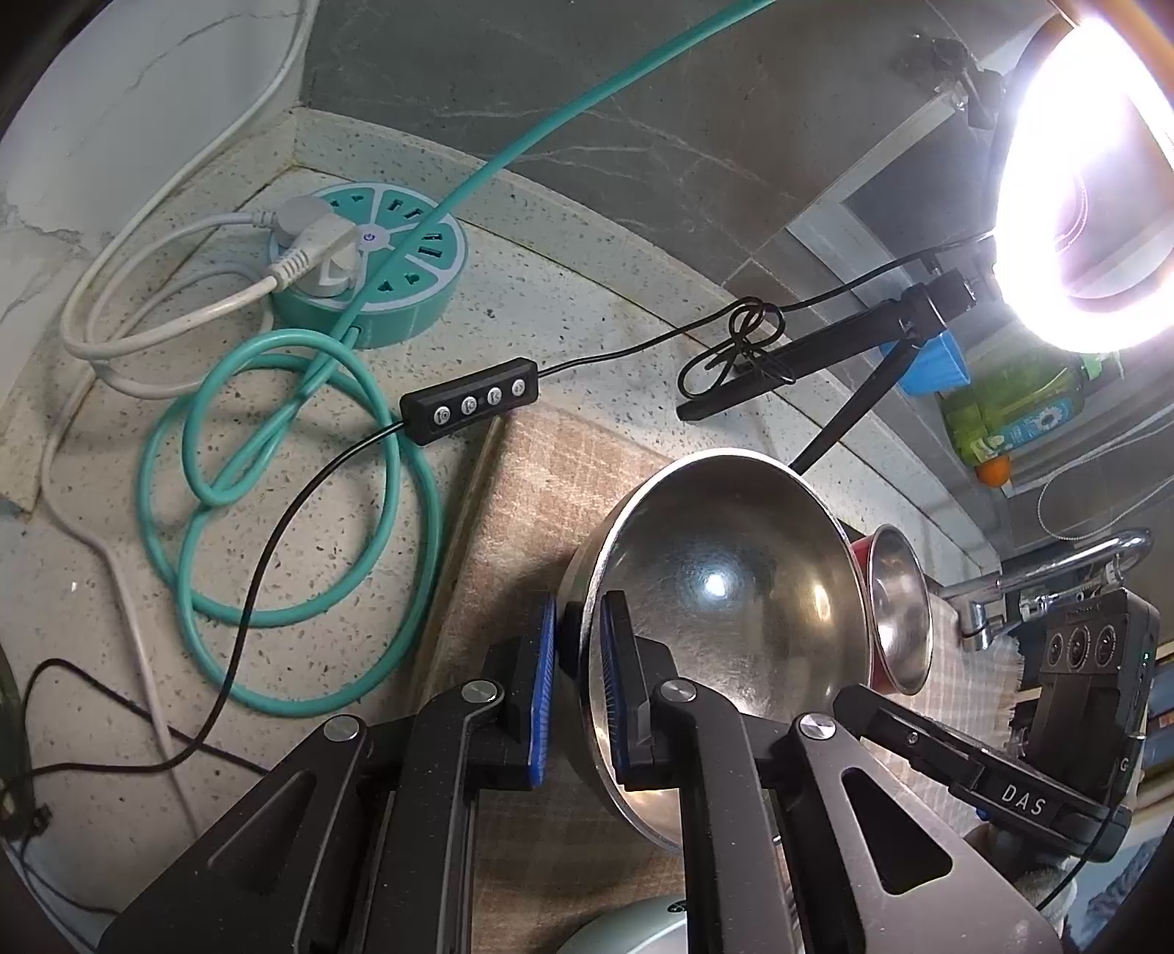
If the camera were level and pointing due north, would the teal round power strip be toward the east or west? west
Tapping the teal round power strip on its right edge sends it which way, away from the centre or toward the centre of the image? away from the centre
